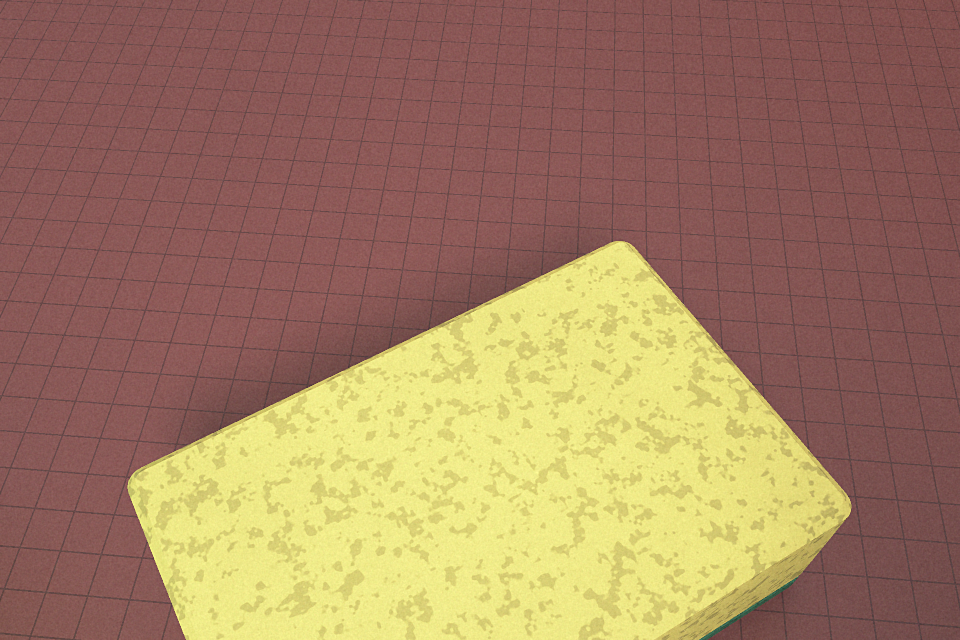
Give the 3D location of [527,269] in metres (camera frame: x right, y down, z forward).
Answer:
(0.012, -0.013, 0.243)

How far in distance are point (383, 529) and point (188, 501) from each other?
0.035 metres

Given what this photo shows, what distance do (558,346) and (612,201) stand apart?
3.36 inches

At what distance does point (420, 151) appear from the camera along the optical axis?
26.7cm

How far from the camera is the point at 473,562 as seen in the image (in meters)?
0.158

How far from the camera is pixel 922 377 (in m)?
0.224

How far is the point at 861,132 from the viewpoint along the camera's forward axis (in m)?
0.270

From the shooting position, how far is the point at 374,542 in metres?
0.161

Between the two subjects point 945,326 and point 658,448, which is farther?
point 945,326

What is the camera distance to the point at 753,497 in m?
0.165

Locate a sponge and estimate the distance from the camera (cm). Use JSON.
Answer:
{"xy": [500, 483], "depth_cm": 16.7}

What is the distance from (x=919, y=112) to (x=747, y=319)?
3.79 inches

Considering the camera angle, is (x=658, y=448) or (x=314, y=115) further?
(x=314, y=115)

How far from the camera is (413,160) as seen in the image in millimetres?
266

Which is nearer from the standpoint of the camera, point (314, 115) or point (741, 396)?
point (741, 396)

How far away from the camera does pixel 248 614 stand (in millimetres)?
154

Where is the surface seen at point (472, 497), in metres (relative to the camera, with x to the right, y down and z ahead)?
(-0.001, 0.031, 0.165)
